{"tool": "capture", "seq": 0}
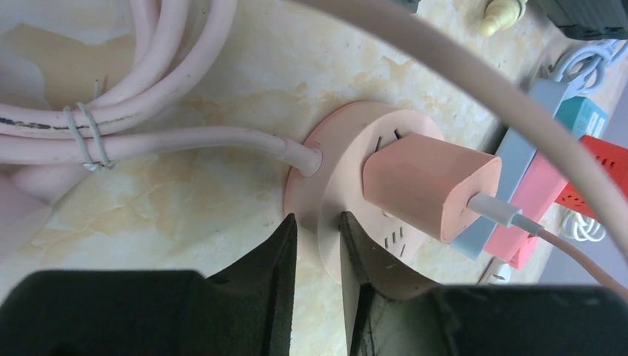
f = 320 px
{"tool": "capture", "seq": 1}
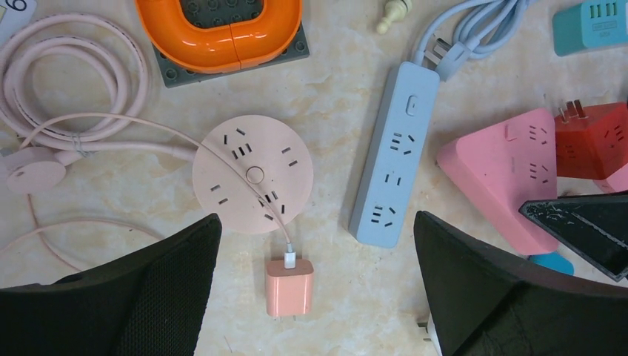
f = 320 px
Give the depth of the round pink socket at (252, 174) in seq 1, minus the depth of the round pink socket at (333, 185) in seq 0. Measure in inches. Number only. 5.0
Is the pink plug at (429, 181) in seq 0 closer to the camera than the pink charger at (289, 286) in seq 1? Yes
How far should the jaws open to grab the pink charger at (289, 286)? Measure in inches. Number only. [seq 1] 1.6
